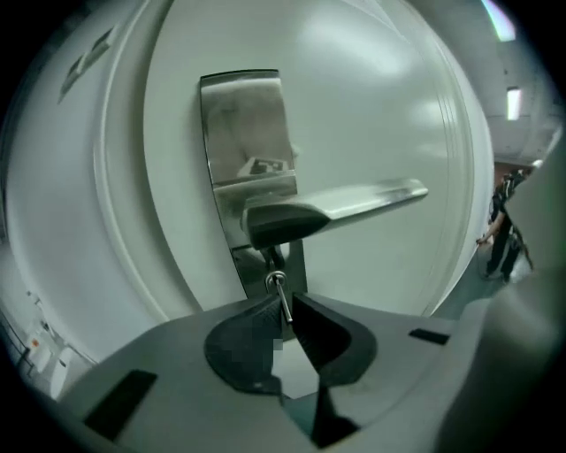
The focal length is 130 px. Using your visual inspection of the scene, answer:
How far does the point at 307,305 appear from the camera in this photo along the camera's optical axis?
79mm

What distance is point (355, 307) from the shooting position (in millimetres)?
70

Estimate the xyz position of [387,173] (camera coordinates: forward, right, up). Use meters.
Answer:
(0.122, 0.116, 0.060)

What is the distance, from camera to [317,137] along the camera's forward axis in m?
0.097

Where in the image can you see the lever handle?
(336, 208)

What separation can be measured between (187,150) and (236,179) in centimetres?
4.5

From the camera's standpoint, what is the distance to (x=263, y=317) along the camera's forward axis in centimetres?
7.7

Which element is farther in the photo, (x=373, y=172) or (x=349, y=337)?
(x=373, y=172)

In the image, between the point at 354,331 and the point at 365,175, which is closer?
the point at 354,331

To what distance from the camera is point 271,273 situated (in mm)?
117

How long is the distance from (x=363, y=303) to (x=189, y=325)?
220mm

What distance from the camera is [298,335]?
0.291 feet

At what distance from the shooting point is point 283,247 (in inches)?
4.48

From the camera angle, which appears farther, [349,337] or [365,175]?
[365,175]

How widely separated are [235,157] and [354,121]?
0.115 m

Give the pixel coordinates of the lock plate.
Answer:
(248, 133)

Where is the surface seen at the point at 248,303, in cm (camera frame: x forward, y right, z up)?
(8.1, -2.4, -5.1)

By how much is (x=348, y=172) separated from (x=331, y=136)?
3.5 centimetres

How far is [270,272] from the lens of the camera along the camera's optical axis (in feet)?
0.383

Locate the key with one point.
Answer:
(281,297)

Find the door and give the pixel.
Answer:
(379, 106)
